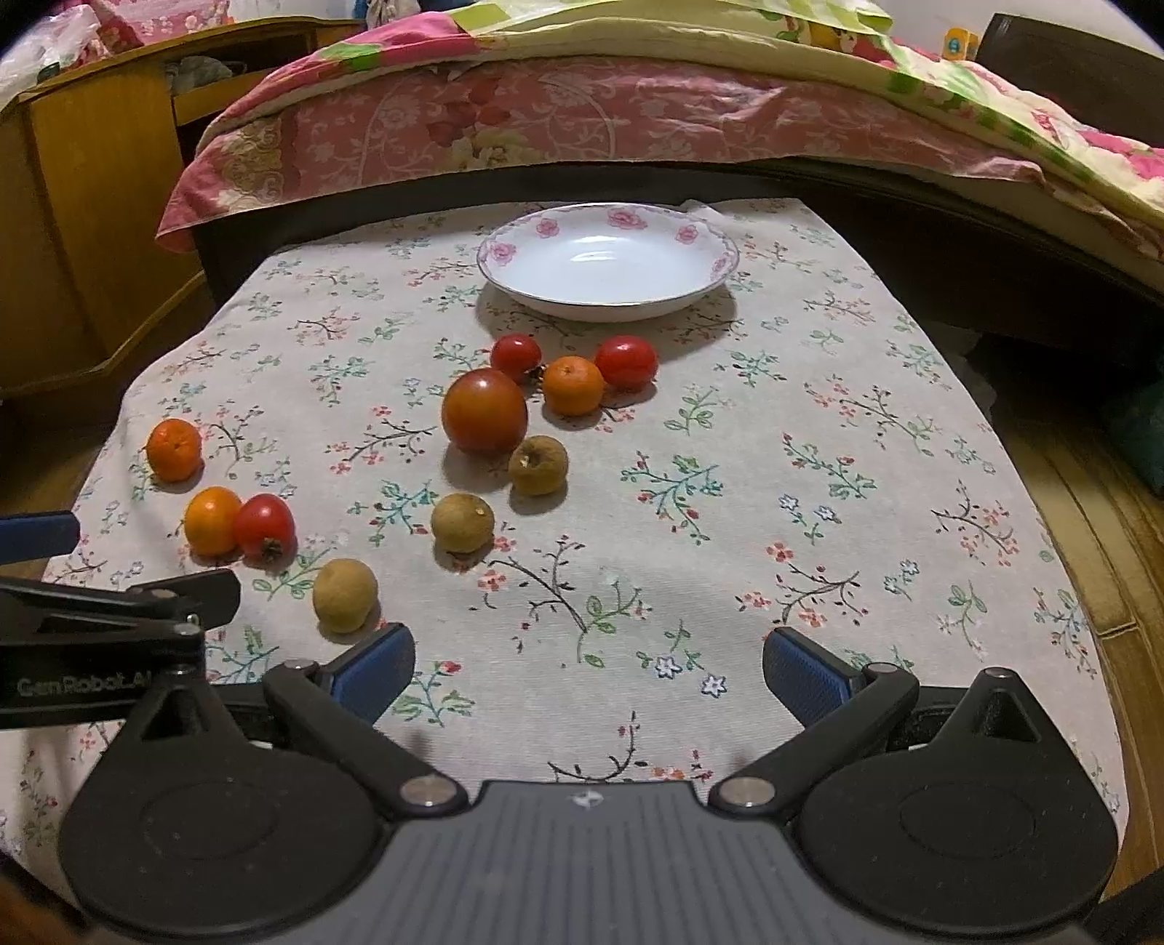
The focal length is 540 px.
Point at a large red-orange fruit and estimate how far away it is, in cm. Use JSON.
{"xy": [484, 411], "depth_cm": 23.4}
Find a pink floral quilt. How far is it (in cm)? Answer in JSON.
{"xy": [583, 110], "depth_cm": 40.6}
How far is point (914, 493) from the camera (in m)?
0.24
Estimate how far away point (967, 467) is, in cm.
24.8
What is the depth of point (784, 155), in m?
0.42
